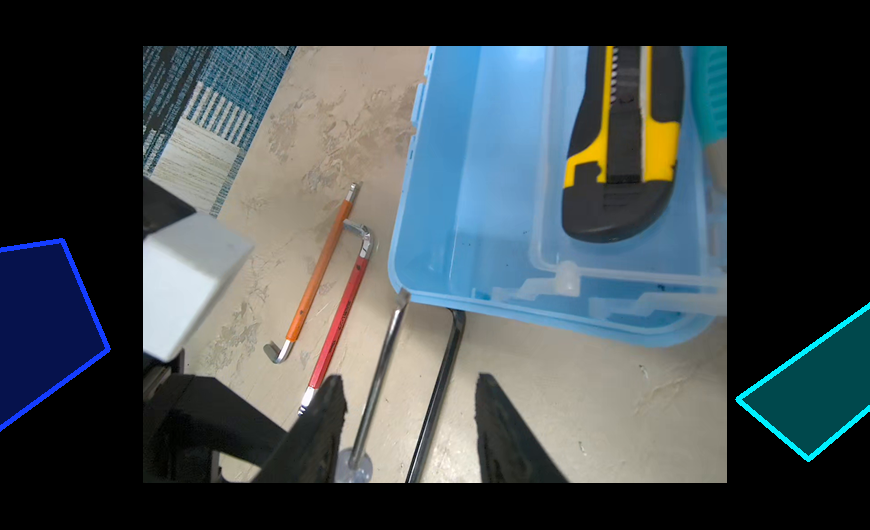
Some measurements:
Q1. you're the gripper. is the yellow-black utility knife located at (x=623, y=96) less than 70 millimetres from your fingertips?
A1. nope

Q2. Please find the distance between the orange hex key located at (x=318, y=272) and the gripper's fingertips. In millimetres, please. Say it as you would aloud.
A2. two hundred sixty-five millimetres

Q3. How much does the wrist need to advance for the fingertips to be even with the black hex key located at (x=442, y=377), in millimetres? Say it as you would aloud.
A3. ninety millimetres

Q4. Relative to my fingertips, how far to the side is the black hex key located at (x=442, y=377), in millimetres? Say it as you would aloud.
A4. twenty-six millimetres to the right

